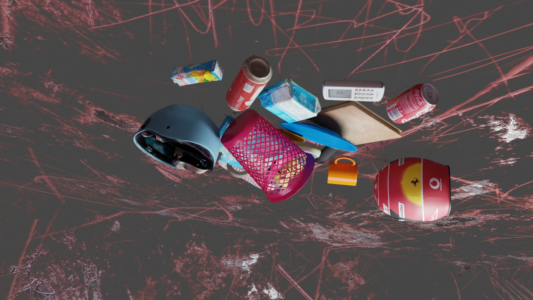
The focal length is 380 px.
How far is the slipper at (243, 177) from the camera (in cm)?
145.0
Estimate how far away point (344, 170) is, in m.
1.268
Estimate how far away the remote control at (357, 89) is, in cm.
87.8
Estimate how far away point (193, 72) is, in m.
0.873
